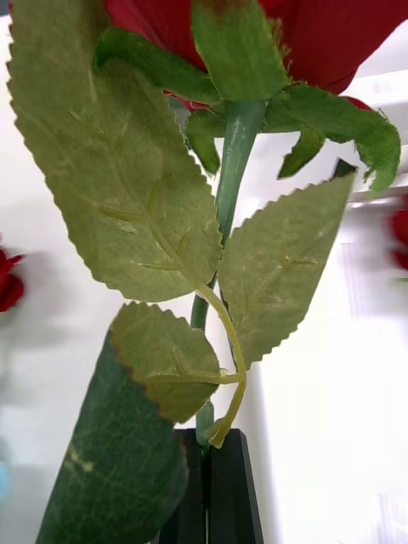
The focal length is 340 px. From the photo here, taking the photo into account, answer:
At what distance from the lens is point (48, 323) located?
0.285m

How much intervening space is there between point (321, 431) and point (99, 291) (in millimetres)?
202

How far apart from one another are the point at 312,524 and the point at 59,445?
0.204m

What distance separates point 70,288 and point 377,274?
24.4 centimetres

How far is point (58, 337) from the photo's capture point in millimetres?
283

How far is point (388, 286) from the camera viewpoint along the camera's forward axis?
0.241 m

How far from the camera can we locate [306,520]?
0.237 metres

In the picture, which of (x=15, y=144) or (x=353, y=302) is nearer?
(x=353, y=302)

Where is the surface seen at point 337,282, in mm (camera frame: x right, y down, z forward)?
(101, 7, 246)

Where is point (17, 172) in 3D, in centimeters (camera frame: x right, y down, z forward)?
(-16.4, -9.1, 29.7)

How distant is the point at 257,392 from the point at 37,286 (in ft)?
0.666

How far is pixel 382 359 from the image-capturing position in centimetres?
23.8

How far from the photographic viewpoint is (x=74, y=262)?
0.285 metres

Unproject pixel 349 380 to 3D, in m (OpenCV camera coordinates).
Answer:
(0.108, 0.077, 0.240)

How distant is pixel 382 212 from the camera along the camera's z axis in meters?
0.245

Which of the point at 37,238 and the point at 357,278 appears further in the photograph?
the point at 37,238

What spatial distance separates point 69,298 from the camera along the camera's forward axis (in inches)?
11.16

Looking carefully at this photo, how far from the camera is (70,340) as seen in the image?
0.922 feet

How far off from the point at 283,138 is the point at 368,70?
0.278ft
